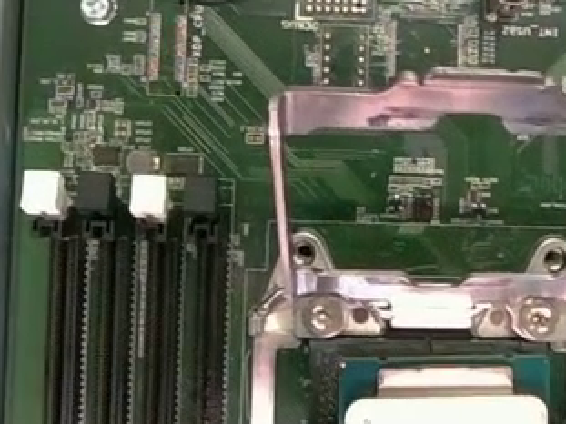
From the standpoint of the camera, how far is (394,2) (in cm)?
15.8

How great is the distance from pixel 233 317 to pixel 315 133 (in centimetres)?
4.4

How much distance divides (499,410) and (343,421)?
3.2 cm

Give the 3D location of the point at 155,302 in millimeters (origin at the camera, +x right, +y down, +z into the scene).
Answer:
(-27, 19, 163)

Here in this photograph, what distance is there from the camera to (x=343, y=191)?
0.161m

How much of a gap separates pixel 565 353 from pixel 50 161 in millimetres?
121

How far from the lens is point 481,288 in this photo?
6.00 inches

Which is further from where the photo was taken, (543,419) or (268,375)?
(268,375)

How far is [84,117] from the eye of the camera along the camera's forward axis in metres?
0.165

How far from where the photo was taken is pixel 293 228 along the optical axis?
0.162m

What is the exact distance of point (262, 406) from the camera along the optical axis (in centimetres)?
16.3

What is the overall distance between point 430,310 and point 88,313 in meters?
0.073

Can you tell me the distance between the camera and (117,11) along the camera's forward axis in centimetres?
16.3

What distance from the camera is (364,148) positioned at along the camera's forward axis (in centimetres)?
16.0

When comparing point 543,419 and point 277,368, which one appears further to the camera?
point 277,368

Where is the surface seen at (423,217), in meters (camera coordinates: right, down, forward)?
(0.031, 0.001, 0.160)

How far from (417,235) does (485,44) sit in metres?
0.046

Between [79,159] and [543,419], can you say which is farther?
[79,159]

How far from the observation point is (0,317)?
6.52 inches

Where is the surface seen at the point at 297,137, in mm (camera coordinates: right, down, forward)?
(3, -17, 162)

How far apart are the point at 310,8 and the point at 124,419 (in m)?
0.098
